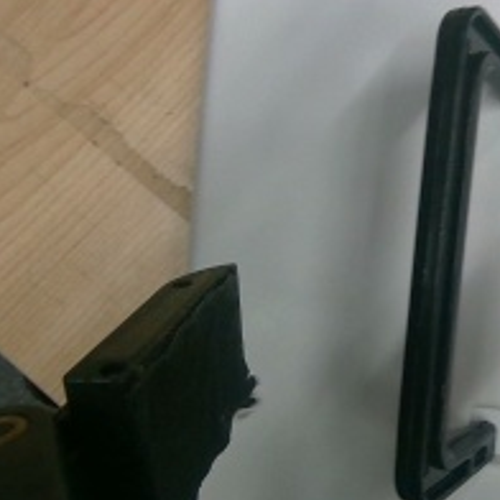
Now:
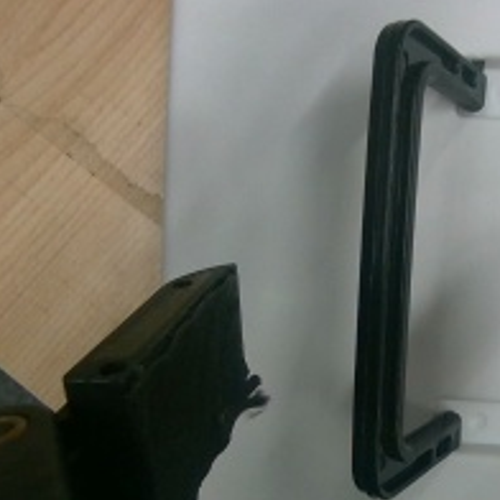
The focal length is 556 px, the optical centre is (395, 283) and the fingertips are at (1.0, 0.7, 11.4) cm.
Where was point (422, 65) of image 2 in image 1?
[481, 55]
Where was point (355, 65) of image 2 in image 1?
[402, 58]
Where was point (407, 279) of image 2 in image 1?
[460, 274]
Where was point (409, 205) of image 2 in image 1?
[464, 199]
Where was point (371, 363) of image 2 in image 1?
[420, 362]
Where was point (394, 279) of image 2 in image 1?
[448, 273]
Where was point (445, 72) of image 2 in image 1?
out of view
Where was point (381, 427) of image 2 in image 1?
[427, 432]
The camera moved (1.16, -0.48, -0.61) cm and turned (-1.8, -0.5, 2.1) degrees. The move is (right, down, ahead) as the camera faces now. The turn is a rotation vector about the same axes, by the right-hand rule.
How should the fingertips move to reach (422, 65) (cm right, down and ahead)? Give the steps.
In image 1: (481, 55)
Lens distortion: small
Corrected for the turn = (481, 55) rotated by (1.8, 0.5, -2.1) degrees = (478, 31)
Parallax in x = 478 - 422 = 56 px
Pixels from centre = 478 - 395 = 83 px
Depth = (focal length * move right - pixels from centre * move ahead) / parallax = (556 * 1.16 - 83 * (-0.61)) / 56 = (644.96 - (-50.63)) / 56 = 695.59 / 56 = 12.4 cm
Right of the camera = (x - centre x) * depth / focal length = (422 - 395) * 12.4 / 556 = 0.6 cm
Down from the camera = (y - centre y) * depth / focal length = (65 - 283) * 12.4 / 556 = -4.9 cm
From the fingertips = (right, down, depth) - fingertips = (0.6, -4.9, 12.4) - (1.0, 0.7, 11.4) = (-0.4, -5.6, 1.0) cm
Between the fingers? no
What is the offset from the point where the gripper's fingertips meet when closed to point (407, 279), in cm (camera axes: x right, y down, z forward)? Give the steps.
In image 1: (460, 274)
Lens distortion: small
Corrected for the turn = (460, 274) rotated by (1.8, 0.5, -2.1) degrees = (464, 254)
Parallax in x = 464 - 407 = 57 px
Pixels from centre = 464 - 395 = 69 px
Depth = (focal length * move right - pixels from centre * move ahead) / parallax = (556 * 1.16 - 69 * (-0.61)) / 57 = (644.96 - (-42.09)) / 57 = 687.05 / 57 = 12.1 cm
Right of the camera = (x - centre x) * depth / focal length = (407 - 395) * 12.1 / 556 = 0.3 cm
Down from the camera = (y - centre y) * depth / focal length = (279 - 283) * 12.1 / 556 = -0.1 cm
From the fingertips = (right, down, depth) - fingertips = (0.3, -0.1, 12.1) - (1.0, 0.7, 11.4) = (-0.7, -0.8, 0.7) cm
Between the fingers? maybe
